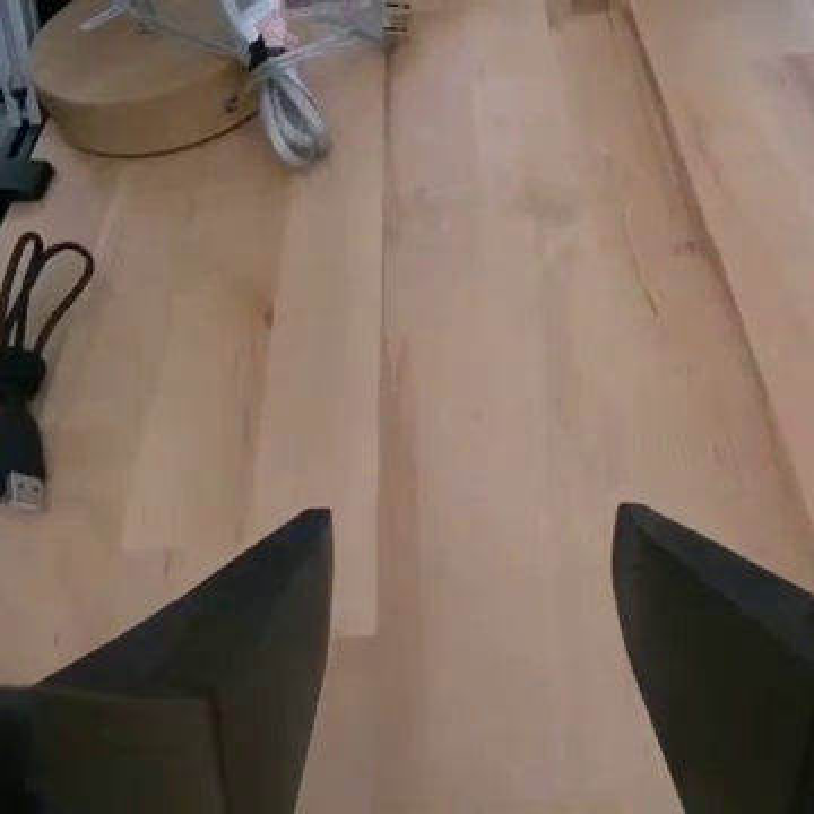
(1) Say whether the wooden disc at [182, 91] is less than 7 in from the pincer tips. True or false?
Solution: false
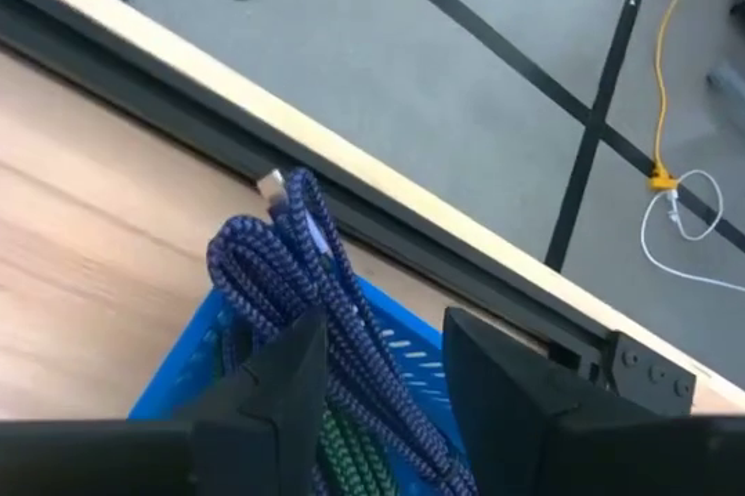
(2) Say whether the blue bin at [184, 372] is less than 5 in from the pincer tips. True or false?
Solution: true
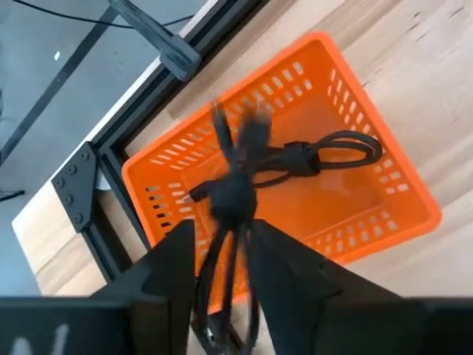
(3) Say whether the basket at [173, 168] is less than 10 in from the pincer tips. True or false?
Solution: true
